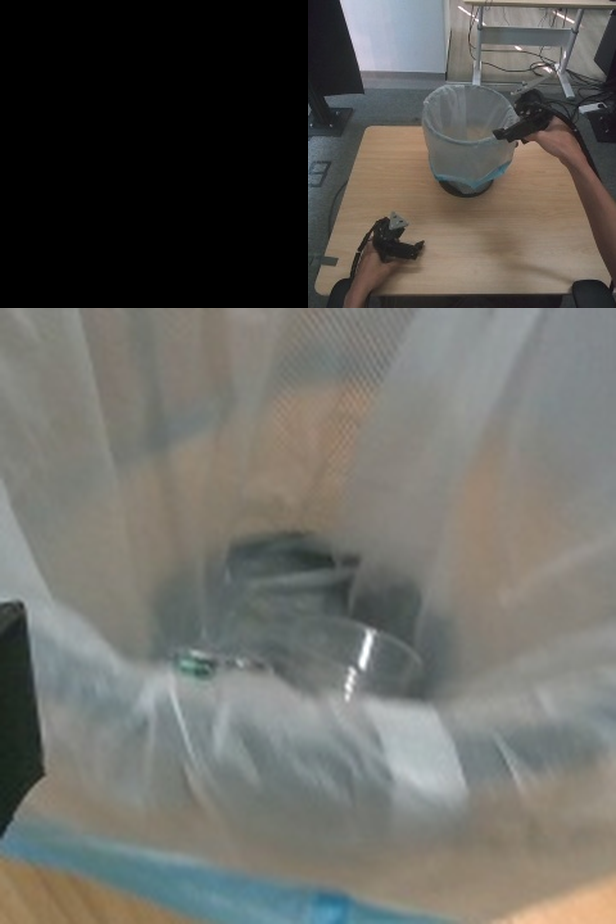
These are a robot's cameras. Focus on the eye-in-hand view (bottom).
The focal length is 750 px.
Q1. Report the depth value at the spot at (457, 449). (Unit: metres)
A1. 0.308

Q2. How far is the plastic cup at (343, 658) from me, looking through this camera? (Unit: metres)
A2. 0.393

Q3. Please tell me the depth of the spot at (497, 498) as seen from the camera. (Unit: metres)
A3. 0.308

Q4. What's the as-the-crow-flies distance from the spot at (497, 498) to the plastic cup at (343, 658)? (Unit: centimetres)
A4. 12.7

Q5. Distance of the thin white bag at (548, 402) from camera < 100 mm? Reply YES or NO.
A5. NO

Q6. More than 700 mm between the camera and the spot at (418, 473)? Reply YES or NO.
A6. NO

